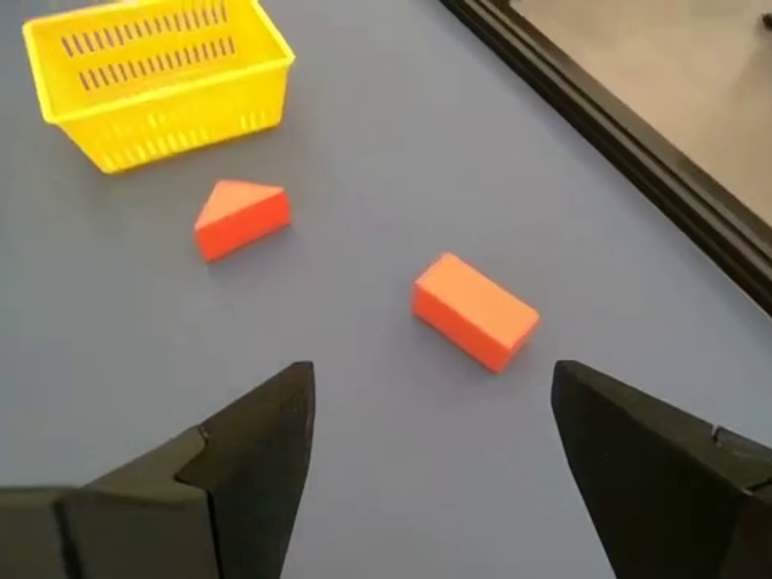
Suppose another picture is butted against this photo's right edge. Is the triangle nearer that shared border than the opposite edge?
No.

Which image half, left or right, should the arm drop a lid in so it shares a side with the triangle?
Left.

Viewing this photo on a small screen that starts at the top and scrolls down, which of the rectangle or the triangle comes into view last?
The rectangle.

